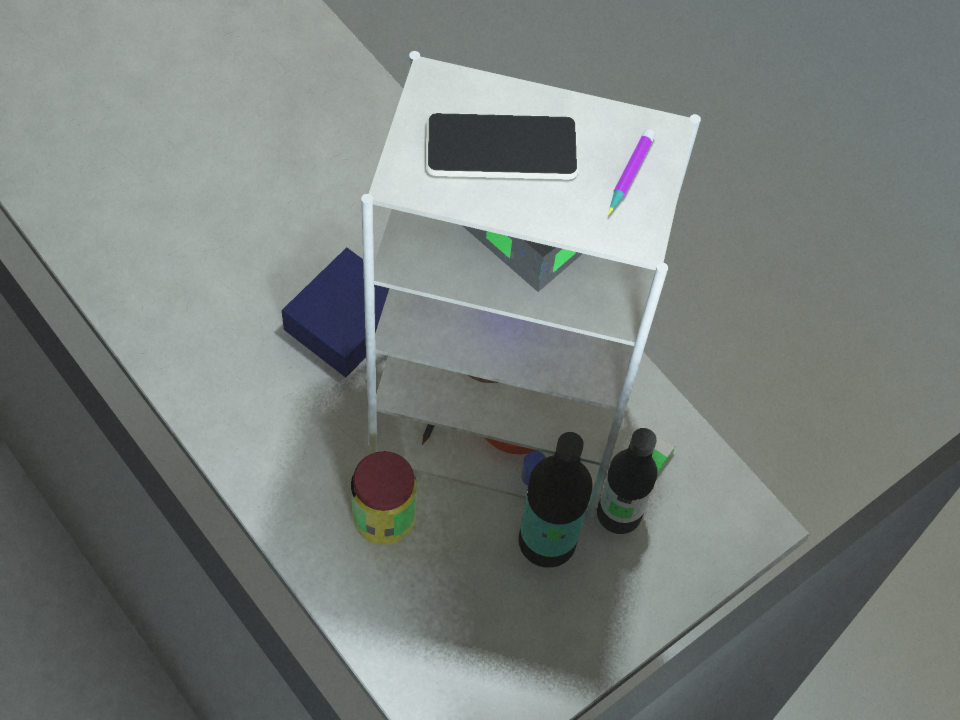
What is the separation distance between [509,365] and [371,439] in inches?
11.35

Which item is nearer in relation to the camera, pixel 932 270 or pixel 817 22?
pixel 932 270

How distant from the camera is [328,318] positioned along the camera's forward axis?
214.6cm

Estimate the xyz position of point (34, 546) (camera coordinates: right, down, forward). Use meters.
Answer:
(-0.806, 0.337, 2.879)

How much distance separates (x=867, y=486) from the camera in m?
3.02

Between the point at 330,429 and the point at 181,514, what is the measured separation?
619mm

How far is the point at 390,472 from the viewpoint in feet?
6.46

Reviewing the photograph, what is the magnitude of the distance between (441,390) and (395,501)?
5.90 inches

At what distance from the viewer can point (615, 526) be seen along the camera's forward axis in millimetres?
2063

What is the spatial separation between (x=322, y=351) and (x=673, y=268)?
4.056 ft

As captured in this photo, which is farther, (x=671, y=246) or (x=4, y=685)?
(x=671, y=246)

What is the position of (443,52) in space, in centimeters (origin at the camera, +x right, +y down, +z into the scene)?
(-7.9, -66.5, 344.5)

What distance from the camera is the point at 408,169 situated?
1.57 metres

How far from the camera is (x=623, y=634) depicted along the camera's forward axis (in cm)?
201.9

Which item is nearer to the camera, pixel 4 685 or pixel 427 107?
pixel 427 107

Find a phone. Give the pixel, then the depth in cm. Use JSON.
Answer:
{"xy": [502, 146], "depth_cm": 158.2}

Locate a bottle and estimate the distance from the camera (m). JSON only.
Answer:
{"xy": [629, 484], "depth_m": 1.952}

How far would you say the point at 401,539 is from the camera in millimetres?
2057

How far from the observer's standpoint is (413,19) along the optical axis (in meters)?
3.48
